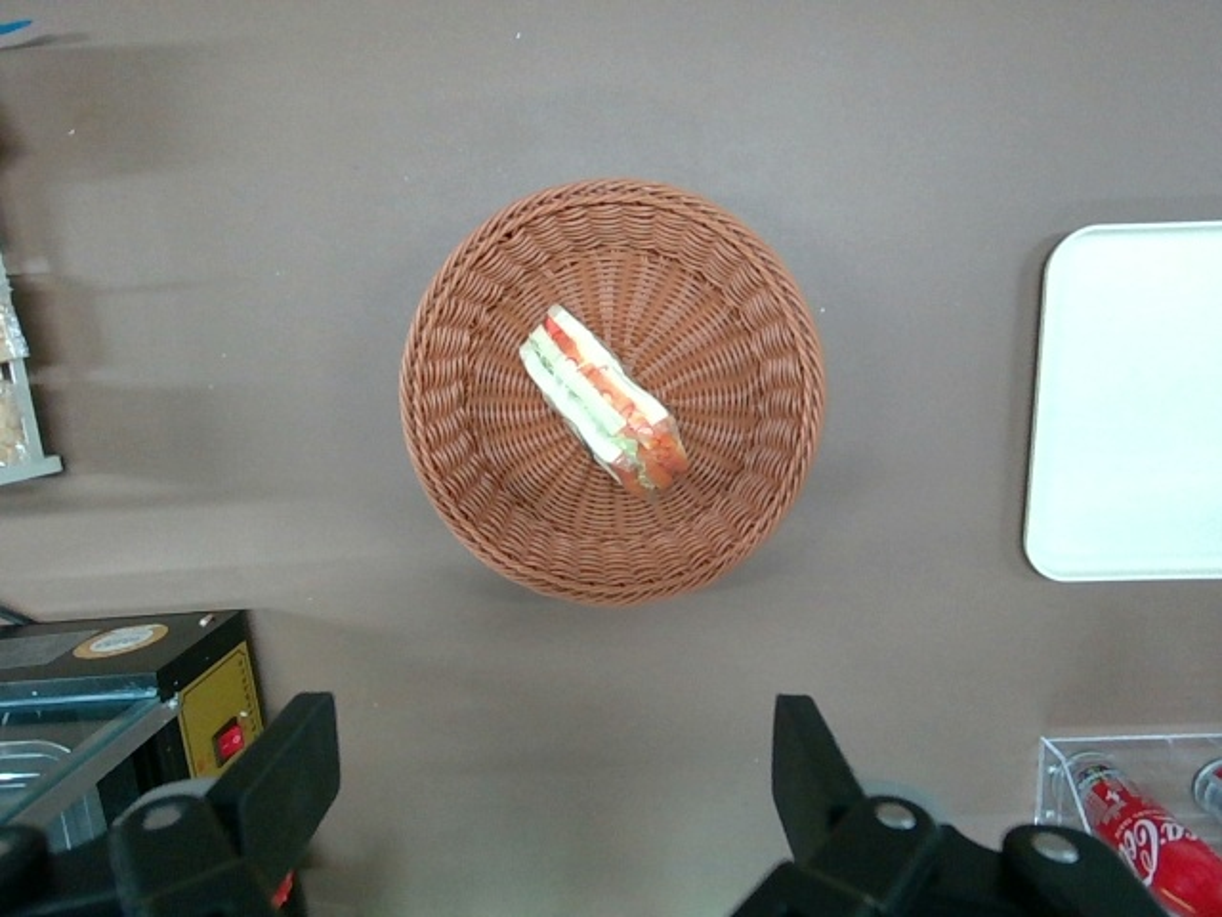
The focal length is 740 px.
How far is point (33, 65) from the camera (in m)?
0.533
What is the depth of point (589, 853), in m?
0.638
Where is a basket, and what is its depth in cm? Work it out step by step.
Pixel: (701, 314)
Opposite edges: (612, 180), (612, 604)
Size in pixels = 604 - 180 = 424 px
Real size: about 29.0 cm
Distance from the camera = focal length * real size / size in pixels = 740 * 29.0 / 424 = 50.6 cm
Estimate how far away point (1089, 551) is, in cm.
57.2
